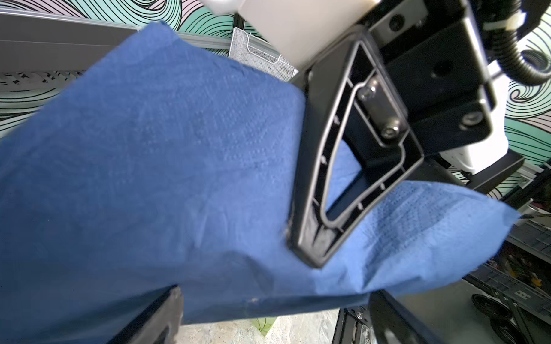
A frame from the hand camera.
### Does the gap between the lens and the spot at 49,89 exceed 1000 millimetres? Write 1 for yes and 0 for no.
0

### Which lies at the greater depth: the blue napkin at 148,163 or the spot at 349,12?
the spot at 349,12

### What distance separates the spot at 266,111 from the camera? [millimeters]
roughly 76 millimetres

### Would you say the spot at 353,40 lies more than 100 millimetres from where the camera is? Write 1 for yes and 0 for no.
0

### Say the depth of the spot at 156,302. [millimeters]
roughly 77 millimetres

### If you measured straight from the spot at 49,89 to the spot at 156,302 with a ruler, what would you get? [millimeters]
roughly 602 millimetres

